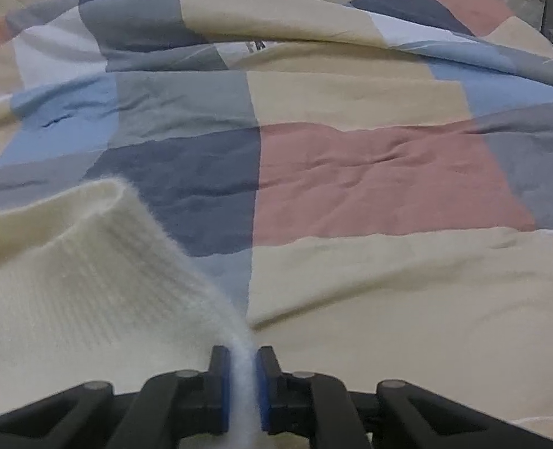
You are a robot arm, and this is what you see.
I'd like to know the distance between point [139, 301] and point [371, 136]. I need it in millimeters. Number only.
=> 319
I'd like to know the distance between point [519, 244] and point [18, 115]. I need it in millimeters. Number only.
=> 626
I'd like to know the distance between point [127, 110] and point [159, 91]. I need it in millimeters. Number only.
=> 45
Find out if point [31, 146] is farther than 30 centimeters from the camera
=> Yes
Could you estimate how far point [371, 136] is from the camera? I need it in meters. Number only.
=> 0.41
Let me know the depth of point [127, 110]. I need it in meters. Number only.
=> 0.47
